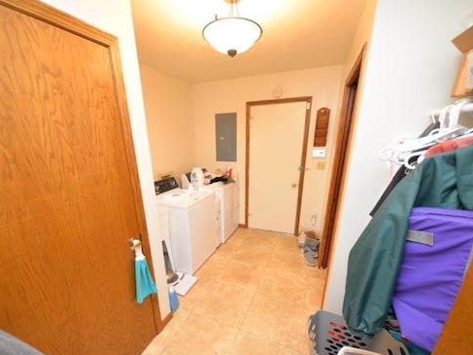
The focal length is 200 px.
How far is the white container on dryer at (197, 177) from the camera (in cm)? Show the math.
Endpoints: (196, 167), (196, 190)
Physical size ≈ 29.7 cm
Apparent size = 190 - 167 = 23 px
Distance from the camera = focal length × physical size / apparent size = 200 × 29.7 / 23 = 258.3 cm
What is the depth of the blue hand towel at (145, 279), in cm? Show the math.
Endpoints: (139, 255), (142, 303)
Physical size ≈ 29.8 cm
Apparent size = √((142 - 139)² + (303 - 255)²) = 48 px
Distance from the camera = focal length × physical size / apparent size = 200 × 29.8 / 48 = 124.2 cm
